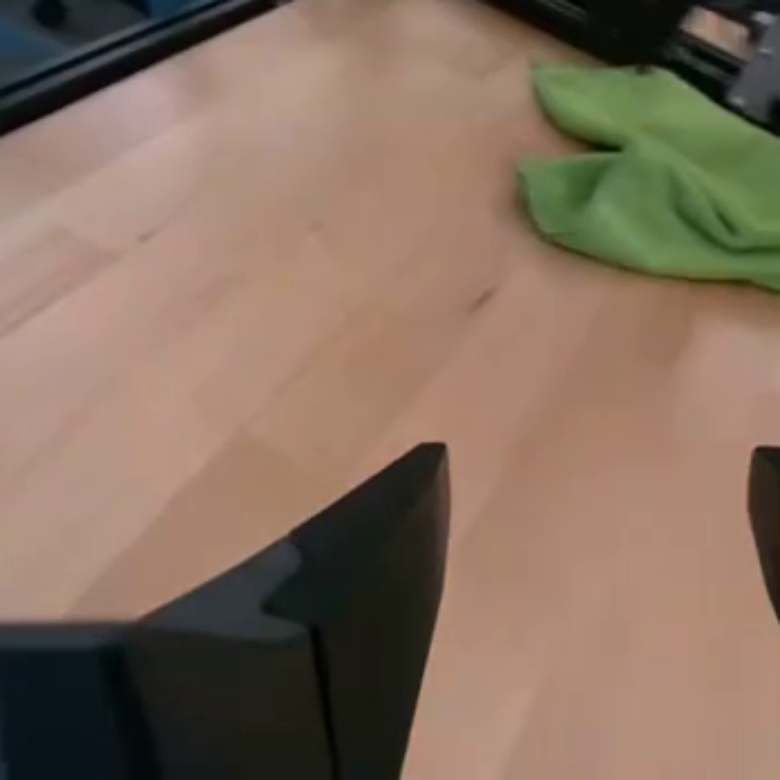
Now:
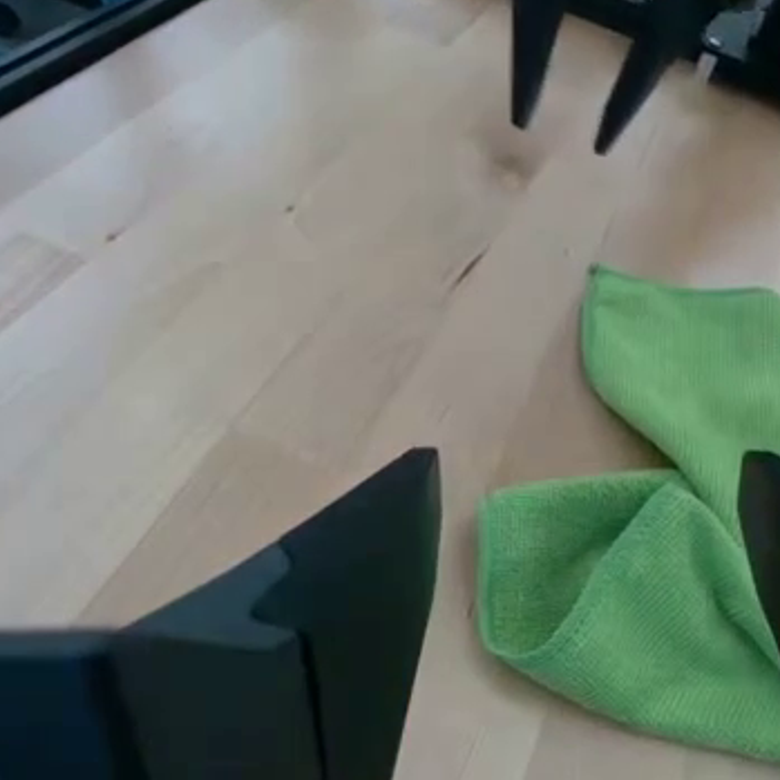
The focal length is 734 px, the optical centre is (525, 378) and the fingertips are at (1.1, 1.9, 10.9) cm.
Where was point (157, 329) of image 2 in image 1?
[179, 329]
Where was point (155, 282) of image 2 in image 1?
[181, 284]
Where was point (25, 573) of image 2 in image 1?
[34, 553]
